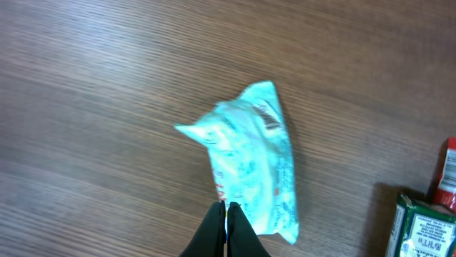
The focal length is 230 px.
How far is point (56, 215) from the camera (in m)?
0.217
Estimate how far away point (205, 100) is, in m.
0.196
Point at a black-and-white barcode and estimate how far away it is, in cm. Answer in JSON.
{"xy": [449, 180], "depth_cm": 18.7}
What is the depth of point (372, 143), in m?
0.192
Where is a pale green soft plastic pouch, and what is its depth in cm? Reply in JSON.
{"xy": [241, 132], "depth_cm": 17.0}
